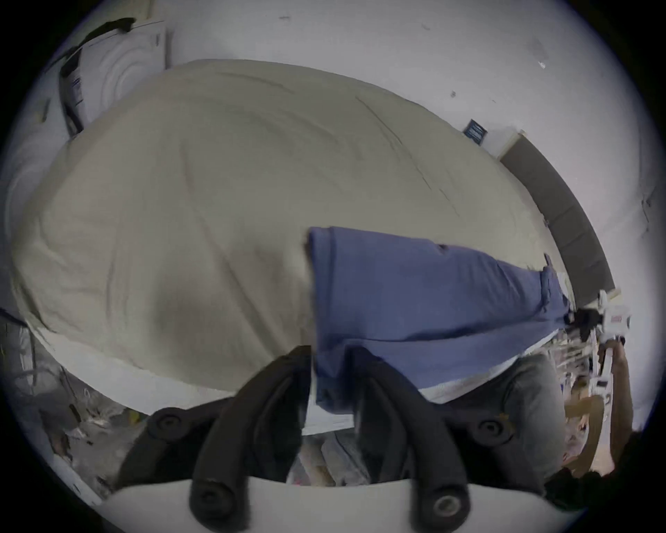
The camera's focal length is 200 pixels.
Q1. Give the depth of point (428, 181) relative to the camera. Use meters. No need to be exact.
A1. 0.28

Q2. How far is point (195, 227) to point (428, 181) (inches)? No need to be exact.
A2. 13

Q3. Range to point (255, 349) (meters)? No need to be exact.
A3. 0.12

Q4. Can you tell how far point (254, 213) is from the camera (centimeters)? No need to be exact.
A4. 16

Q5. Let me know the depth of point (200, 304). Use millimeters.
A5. 117

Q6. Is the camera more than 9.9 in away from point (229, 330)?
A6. No

